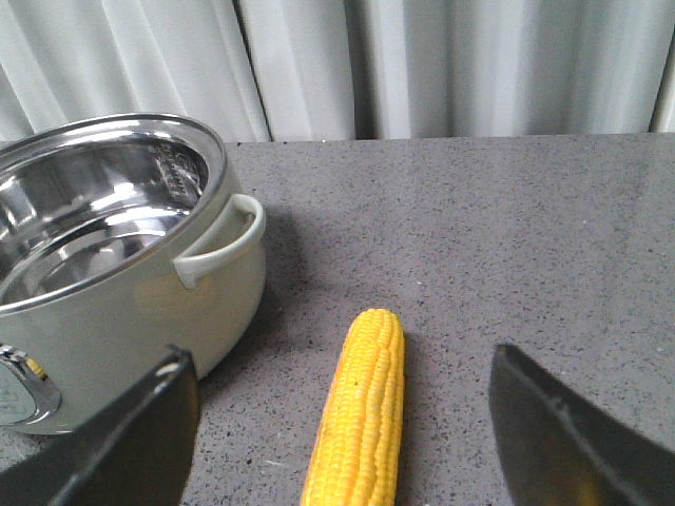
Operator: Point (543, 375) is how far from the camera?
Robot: 9.7 centimetres
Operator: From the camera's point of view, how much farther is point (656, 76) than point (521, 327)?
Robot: 15.2 centimetres
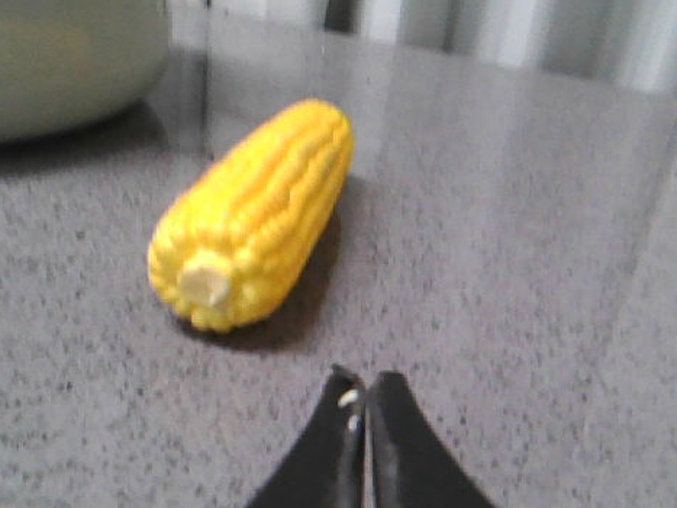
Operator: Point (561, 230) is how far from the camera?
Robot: 35.8 centimetres
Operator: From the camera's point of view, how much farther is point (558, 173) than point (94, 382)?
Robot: 20.1 centimetres
